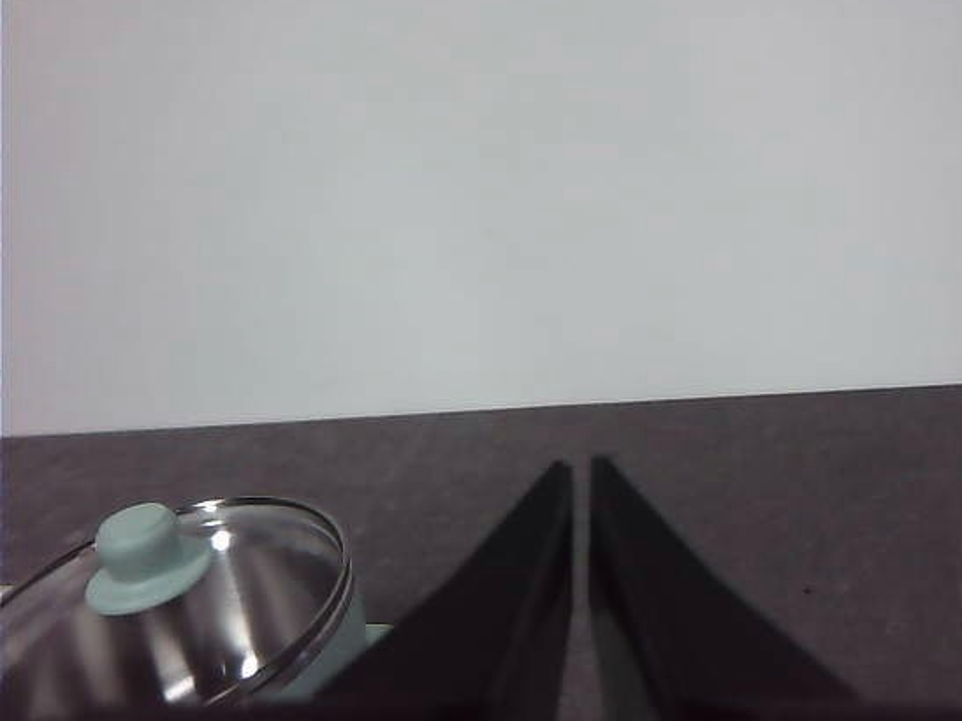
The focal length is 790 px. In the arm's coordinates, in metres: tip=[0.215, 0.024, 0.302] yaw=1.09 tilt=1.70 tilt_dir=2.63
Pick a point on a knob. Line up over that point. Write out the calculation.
Knob: pixel (139, 556)
Spot straight below the gripper: below the picture
Error right in the picture: about -0.189 m
Error up in the picture: about 0.174 m
Picture right, in the arm's axes = (cos(yaw), sin(yaw)) = (cos(1.09), sin(1.09)) = (0.462, 0.887)
Picture up, in the arm's axes = (-sin(yaw), cos(yaw)) = (-0.887, 0.462)
Move = error right * picture right + error up * picture up = -0.189 * (0.462, 0.887) + 0.174 * (-0.887, 0.462) = (-0.242, -0.087) m
New position = tip + move = (0.215, 0.024) + (-0.242, -0.087) = (-0.027, -0.063) m
Length of the move = sqrt((-0.242)^2 + (-0.087)^2) = 0.257 m
Lined up to begin with (within 0.02 m)? 0.257 >= 0.02, so no
